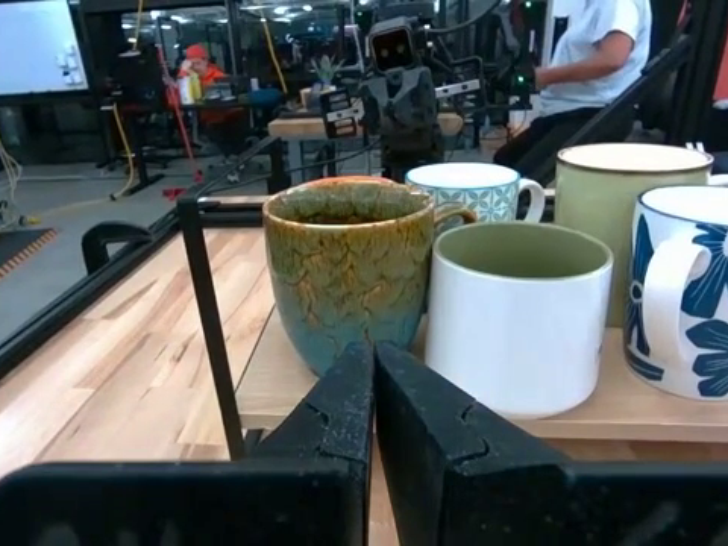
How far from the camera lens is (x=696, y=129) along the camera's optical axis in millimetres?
644

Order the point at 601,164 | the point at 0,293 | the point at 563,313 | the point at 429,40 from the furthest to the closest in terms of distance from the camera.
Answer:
the point at 0,293, the point at 429,40, the point at 601,164, the point at 563,313

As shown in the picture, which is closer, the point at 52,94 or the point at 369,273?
the point at 369,273

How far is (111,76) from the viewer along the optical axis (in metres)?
3.145

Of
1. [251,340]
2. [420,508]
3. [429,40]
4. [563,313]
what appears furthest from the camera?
[429,40]

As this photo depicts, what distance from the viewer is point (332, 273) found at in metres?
0.255

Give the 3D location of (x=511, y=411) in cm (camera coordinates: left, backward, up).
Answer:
(-7.9, -27.0, -7.5)

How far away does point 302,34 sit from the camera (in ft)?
11.104

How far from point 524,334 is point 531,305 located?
16 mm

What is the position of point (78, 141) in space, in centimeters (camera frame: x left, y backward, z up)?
(223.4, -365.5, 102.6)

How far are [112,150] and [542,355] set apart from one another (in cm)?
391.0

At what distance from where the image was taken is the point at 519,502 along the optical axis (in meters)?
0.043

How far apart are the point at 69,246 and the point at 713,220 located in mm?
2923

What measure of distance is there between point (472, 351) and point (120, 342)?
1.172 feet

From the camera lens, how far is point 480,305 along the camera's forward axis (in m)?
0.251

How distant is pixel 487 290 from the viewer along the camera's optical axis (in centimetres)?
24.6

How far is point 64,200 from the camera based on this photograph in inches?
129.21

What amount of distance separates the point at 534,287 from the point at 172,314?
0.393m

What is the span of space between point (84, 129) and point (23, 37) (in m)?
0.702

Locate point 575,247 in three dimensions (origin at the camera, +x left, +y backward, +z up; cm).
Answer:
(-12.3, -29.8, 1.5)

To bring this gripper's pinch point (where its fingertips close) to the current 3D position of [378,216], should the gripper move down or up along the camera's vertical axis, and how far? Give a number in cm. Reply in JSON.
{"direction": "up", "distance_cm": 5.8}

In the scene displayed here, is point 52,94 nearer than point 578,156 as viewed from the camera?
No

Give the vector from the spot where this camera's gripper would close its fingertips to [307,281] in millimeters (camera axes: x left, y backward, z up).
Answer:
(32, -151, 16)

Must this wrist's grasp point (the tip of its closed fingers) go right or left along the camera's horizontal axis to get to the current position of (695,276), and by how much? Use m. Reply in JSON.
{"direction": "right", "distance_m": 0.164}

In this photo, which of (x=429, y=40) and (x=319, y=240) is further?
(x=429, y=40)

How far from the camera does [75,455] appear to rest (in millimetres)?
322

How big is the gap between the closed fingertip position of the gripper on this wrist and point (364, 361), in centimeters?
1.8
